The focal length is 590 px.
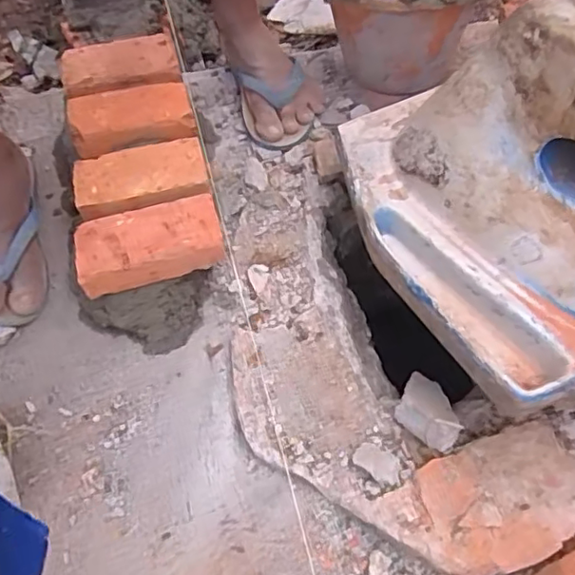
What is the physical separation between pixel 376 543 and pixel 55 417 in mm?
355

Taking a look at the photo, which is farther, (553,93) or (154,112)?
(154,112)

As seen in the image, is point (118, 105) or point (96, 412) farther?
point (118, 105)

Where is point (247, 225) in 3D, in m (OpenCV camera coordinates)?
(-0.051, -0.080, 0.756)

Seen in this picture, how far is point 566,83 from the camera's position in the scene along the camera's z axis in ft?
1.600

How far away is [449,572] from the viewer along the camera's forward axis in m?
0.539

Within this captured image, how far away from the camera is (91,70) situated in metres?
0.806

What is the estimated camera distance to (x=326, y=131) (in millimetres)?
842

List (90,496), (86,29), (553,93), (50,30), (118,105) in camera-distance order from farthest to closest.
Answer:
(50,30) > (86,29) > (118,105) > (90,496) > (553,93)

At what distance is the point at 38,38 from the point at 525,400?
1293mm

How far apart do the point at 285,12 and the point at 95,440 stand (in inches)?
35.04

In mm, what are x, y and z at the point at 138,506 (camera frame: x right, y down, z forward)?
(-144, 211, 610)

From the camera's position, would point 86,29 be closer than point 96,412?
No

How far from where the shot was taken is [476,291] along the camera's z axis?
552mm

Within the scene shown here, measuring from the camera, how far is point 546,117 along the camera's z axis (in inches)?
20.22

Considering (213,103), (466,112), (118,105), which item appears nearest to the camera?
(466,112)

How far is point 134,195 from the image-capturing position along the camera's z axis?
701 millimetres

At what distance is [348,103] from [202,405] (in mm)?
492

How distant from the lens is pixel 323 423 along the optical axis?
62.0 cm

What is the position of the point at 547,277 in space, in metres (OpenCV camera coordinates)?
(0.241, -0.009, 0.536)

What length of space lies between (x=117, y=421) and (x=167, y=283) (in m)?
0.155

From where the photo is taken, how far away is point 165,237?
66.7 centimetres

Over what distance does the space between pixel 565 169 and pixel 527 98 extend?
0.080 m
